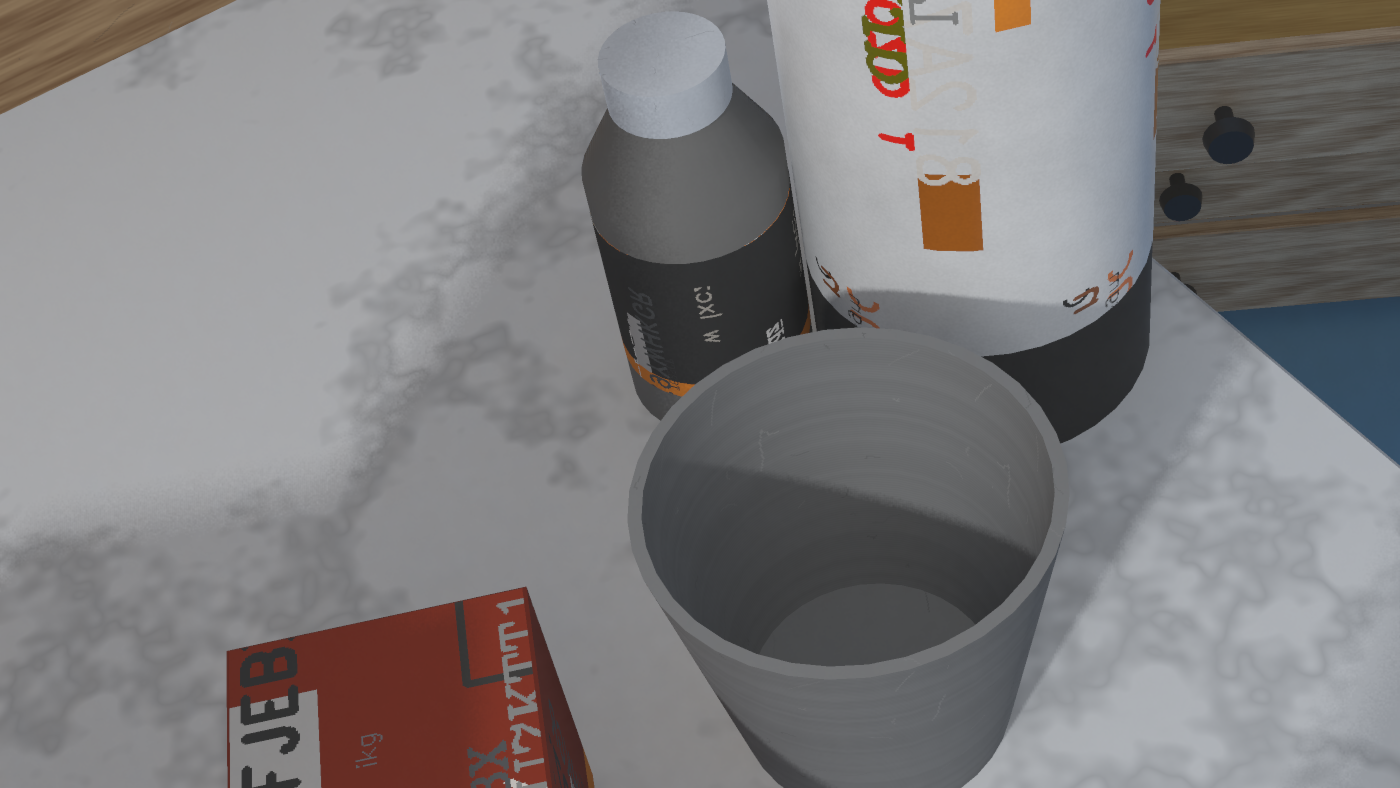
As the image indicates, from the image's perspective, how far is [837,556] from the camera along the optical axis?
0.50 meters

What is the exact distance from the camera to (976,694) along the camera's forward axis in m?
0.43

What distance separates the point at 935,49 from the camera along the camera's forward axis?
433 mm

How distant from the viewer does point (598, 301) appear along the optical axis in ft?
1.94

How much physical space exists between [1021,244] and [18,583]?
0.28 m

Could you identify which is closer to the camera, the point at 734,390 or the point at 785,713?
the point at 785,713

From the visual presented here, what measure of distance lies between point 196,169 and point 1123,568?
0.32m

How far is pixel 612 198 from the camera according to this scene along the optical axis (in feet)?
1.64

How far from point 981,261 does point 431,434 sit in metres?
0.17

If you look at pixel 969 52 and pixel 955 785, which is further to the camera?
pixel 955 785

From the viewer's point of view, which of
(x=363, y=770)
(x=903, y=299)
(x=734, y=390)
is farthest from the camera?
(x=903, y=299)

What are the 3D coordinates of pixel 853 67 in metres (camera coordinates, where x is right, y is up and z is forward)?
(0.033, 0.069, 0.446)

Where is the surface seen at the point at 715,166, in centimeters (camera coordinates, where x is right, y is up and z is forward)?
(0.4, 5.3, 49.1)

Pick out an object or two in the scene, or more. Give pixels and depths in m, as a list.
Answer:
- bottle [690,208]: 0.493 m

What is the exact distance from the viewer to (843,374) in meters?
0.47

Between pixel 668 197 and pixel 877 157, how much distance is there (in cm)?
5.5

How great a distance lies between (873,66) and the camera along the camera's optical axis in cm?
44.2

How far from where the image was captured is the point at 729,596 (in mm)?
485
